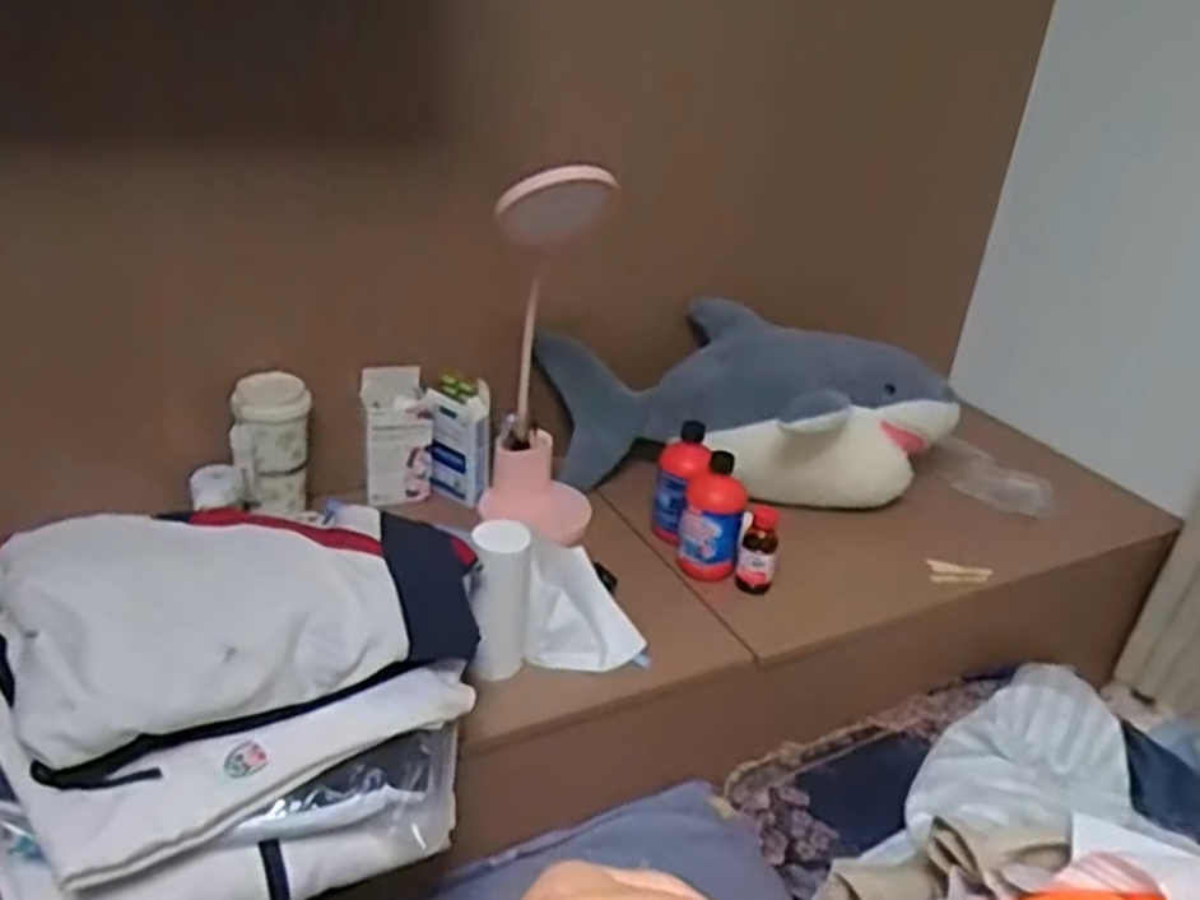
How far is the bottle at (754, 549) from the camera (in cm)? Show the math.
Edge pixels: (765, 505), (751, 594)
Physical span ≈ 10.8 cm
Apparent span = sqrt((765 - 751)^2 + (594 - 505)^2) = 90 px
Focal length ≈ 960 px
Distance = focal length * physical span / apparent span = 960 * 10.8 / 90 = 115.2 cm
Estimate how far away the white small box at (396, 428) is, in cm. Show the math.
Edge pixels: (393, 366), (403, 504)
Physical span ≈ 17.9 cm
Apparent span = sqrt((403 - 393)^2 + (504 - 366)^2) = 138 px
Distance = focal length * physical span / apparent span = 960 * 17.9 / 138 = 124.5 cm
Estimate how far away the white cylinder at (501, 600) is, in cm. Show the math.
Edge pixels: (501, 519), (501, 681)
Physical span ≈ 16.0 cm
Apparent span = 681 - 519 = 162 px
Distance = focal length * physical span / apparent span = 960 * 16.0 / 162 = 94.8 cm
